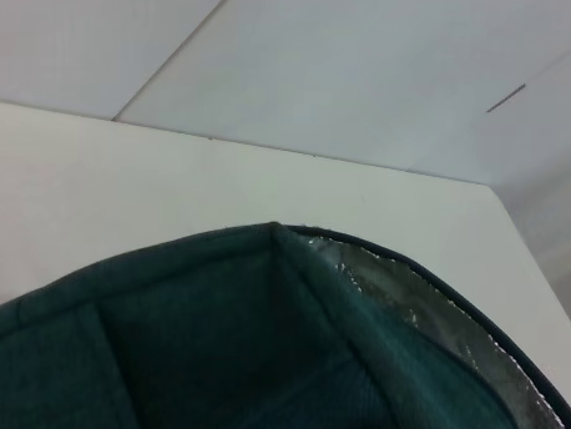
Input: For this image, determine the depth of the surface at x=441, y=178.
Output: 86.4 cm
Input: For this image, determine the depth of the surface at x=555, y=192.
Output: 109.8 cm
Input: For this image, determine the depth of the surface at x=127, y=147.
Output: 50.7 cm
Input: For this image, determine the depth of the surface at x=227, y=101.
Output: 54.6 cm
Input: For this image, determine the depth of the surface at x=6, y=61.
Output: 42.0 cm
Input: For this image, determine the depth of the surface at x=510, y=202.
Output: 105.4 cm
